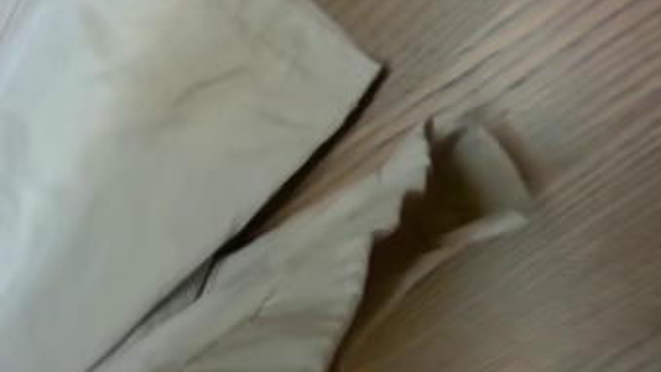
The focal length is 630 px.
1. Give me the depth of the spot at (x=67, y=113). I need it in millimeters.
401 millimeters.
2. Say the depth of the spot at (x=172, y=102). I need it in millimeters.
377 millimeters.
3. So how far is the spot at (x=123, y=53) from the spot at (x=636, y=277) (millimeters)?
307 millimeters.
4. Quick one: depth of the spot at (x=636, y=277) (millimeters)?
300 millimeters.
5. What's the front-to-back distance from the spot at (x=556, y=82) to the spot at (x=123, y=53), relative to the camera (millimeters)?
76 millimeters.
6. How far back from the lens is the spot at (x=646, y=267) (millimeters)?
298 millimeters.
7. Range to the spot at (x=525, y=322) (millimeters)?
322 millimeters.
